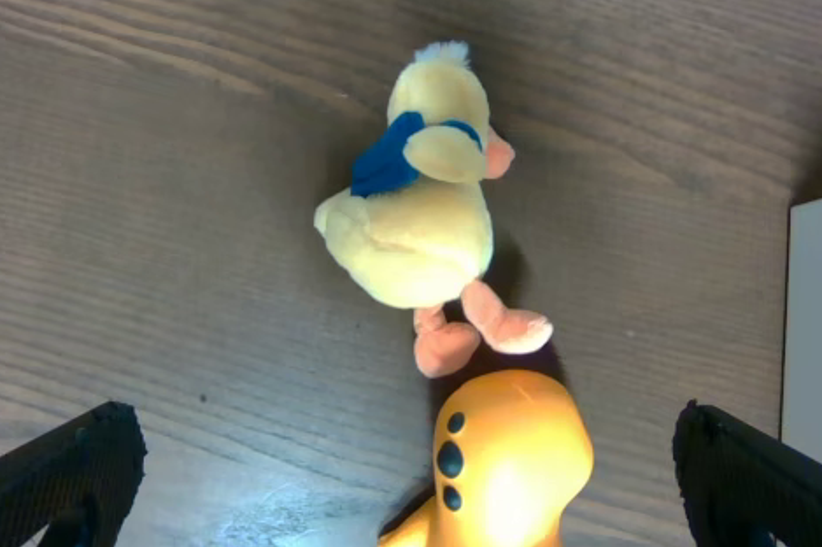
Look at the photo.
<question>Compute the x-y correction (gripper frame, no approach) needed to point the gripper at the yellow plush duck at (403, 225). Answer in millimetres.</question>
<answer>right by 1mm; down by 25mm</answer>
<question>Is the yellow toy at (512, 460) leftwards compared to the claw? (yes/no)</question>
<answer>no</answer>
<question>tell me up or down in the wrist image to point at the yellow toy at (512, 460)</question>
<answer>down</answer>
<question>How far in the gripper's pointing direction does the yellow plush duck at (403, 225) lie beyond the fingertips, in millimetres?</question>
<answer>135mm</answer>
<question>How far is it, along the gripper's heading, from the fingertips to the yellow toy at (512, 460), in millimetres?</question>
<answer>87mm</answer>
